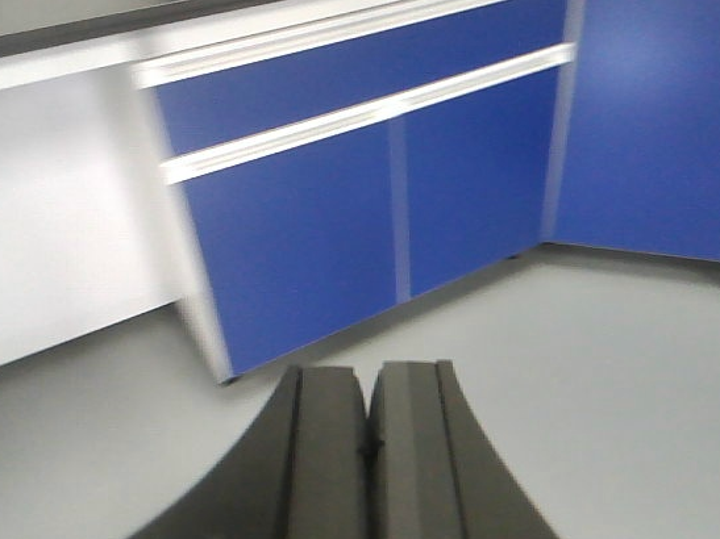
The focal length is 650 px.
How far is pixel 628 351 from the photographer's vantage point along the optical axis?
126.3cm

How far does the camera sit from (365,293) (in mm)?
1228

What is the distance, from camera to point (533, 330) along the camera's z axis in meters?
1.32

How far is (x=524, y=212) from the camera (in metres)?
1.35

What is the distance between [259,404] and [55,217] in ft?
1.63

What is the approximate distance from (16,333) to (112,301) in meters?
0.18

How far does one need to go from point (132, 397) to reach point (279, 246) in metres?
0.45

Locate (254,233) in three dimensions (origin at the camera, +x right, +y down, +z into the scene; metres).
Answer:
(-0.165, -0.057, 1.023)

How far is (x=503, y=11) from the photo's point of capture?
1055 mm

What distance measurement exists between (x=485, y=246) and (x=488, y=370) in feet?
0.84

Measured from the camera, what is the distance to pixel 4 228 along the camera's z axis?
1.14 meters

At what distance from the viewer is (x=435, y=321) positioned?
1355 mm

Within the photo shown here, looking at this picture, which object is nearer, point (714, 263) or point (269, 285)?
point (269, 285)

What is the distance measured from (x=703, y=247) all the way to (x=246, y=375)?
0.96 m

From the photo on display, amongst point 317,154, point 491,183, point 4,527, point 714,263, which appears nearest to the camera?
point 317,154

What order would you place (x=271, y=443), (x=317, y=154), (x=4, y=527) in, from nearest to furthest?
(x=271, y=443) < (x=317, y=154) < (x=4, y=527)

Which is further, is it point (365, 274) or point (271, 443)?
point (365, 274)

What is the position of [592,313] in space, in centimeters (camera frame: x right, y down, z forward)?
(47.9, 9.0, 134.6)

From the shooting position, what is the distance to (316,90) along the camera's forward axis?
3.110 feet

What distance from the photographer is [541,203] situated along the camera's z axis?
1.36m

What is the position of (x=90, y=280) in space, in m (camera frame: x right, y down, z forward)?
(-0.518, 0.021, 1.268)

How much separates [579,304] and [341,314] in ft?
1.69

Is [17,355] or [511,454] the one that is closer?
[511,454]
